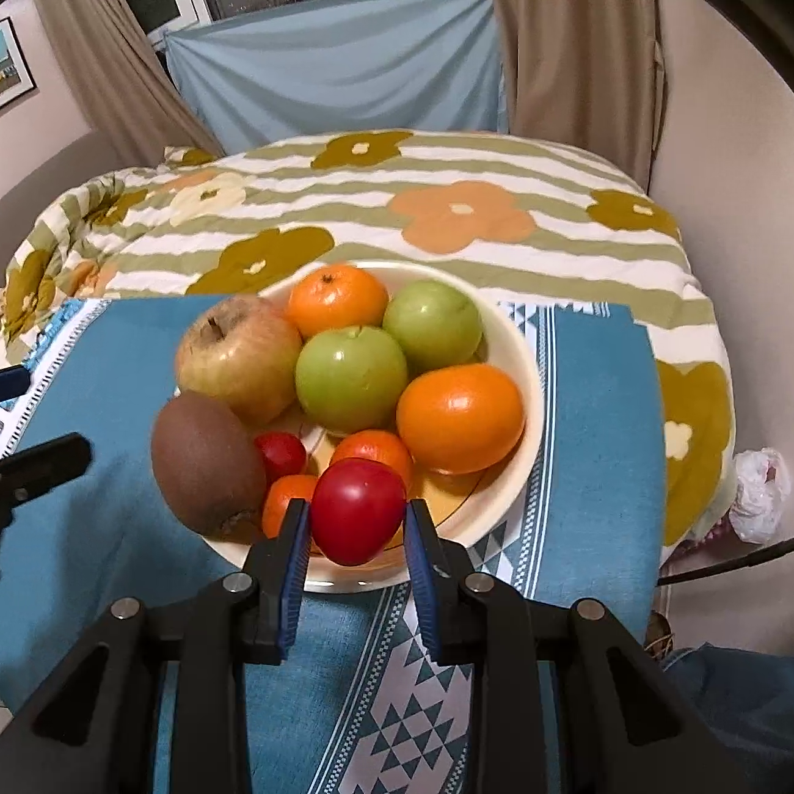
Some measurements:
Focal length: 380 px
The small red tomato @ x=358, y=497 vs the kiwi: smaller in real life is the small red tomato.
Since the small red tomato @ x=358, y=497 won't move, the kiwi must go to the right in the image to meet it.
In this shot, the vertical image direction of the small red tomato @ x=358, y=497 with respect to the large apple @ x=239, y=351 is down.
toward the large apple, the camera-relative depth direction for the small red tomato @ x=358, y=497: farther
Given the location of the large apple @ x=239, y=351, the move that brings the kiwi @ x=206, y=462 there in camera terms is 0.007 m right, 0.049 m up and 0.024 m forward.
